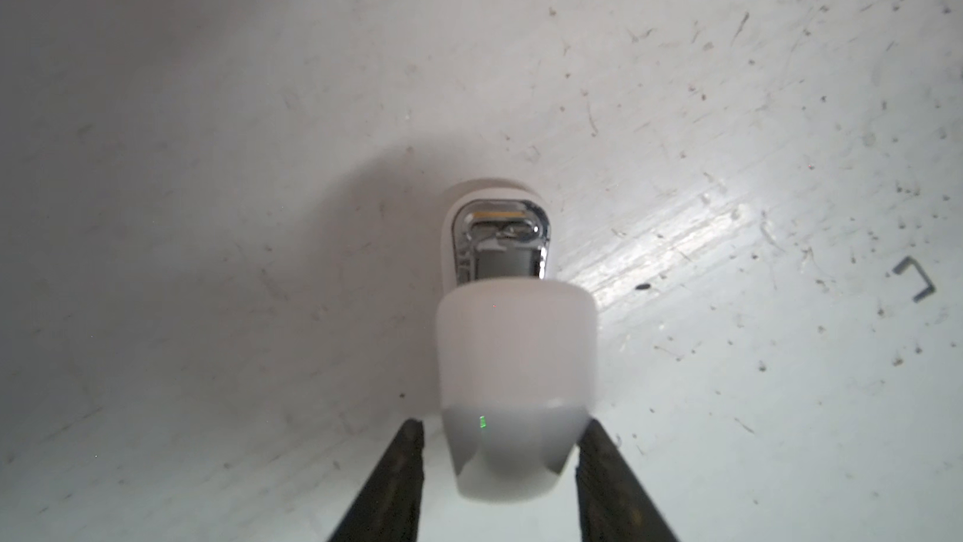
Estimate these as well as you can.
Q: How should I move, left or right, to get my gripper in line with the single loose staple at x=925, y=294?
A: Right
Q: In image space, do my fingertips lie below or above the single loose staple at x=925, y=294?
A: Below
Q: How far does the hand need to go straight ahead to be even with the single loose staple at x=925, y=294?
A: ~0.028 meters
